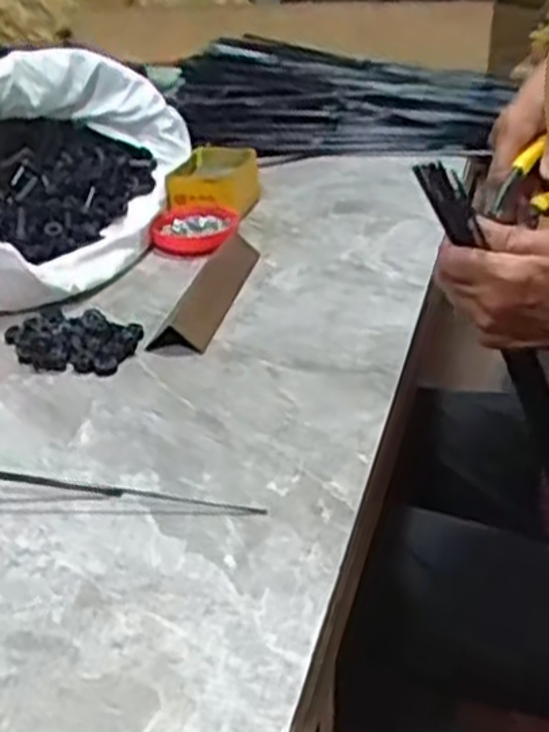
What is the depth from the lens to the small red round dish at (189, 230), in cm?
99.3
